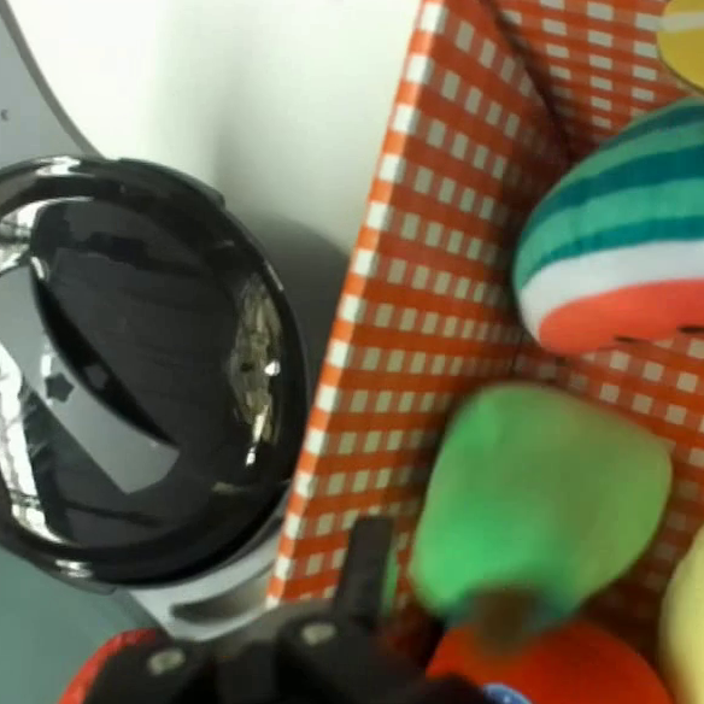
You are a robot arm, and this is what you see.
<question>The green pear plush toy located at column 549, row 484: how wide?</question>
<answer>About 5.7 cm.</answer>
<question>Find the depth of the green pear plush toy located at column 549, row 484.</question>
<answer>About 22.2 cm.</answer>
